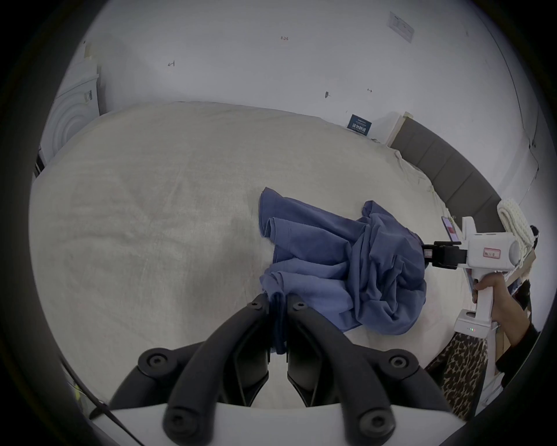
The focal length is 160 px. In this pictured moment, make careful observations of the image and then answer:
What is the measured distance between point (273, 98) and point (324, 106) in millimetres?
332

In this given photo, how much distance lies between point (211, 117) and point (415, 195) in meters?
0.862

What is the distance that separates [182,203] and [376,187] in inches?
19.71

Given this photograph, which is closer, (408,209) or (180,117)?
(408,209)

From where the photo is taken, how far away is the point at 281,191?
31.1 cm

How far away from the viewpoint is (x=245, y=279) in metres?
0.195

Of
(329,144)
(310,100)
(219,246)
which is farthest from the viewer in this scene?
(310,100)

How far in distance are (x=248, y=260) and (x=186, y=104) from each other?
92.3cm

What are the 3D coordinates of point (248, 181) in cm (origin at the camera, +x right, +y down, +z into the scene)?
(-5.8, -8.1, 30.6)

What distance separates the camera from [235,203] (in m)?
0.265

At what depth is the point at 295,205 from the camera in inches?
10.11

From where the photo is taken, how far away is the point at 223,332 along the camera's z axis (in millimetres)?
63

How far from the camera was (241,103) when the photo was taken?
81.2 cm

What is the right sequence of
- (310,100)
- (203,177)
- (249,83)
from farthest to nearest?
1. (310,100)
2. (249,83)
3. (203,177)

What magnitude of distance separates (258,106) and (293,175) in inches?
31.43

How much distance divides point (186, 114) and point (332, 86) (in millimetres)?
853

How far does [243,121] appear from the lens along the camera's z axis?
0.526 metres

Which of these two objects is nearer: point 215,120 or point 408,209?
point 408,209

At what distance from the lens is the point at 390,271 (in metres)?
0.178

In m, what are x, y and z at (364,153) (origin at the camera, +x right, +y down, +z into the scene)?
(0.378, -0.308, 0.622)

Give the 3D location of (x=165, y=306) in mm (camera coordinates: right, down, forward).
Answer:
(-131, 96, 144)

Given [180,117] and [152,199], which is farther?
[180,117]

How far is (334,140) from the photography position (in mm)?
624
